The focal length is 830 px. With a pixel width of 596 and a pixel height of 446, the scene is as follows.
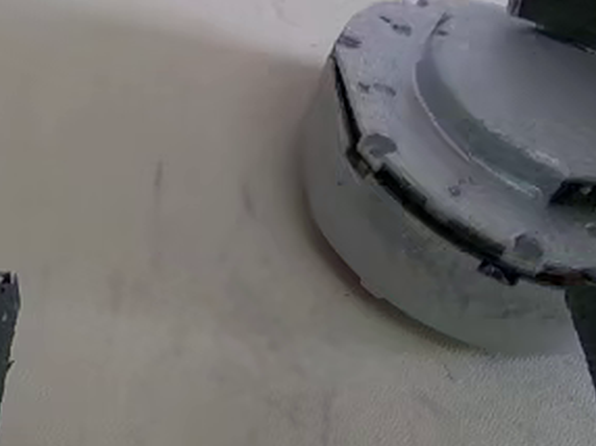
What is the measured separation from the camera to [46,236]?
0.541 feet

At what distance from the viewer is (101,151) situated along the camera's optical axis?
18.4 cm

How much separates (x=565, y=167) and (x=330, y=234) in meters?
0.050

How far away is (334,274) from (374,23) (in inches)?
2.36

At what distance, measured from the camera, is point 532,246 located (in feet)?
0.523

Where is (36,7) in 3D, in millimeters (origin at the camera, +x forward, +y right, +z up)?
(208, -68, 57)

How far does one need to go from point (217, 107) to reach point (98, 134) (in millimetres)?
33

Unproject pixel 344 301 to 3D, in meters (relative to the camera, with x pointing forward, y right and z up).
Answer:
(0.178, 0.010, -0.017)

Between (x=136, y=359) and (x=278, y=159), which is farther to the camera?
(x=278, y=159)

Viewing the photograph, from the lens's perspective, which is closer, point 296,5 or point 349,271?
point 349,271

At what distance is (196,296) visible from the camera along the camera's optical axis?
0.548ft

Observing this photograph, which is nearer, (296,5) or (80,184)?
(80,184)

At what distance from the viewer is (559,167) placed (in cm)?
16.6

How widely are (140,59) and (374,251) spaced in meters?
0.081

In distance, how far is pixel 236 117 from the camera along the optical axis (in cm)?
20.5

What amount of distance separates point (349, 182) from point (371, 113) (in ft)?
0.049

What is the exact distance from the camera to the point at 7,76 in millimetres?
190

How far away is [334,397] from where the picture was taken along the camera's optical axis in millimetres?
162

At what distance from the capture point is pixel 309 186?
7.46 inches

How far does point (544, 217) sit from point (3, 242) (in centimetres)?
10.7

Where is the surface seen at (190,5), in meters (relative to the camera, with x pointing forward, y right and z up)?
(0.228, -0.030, 0.061)
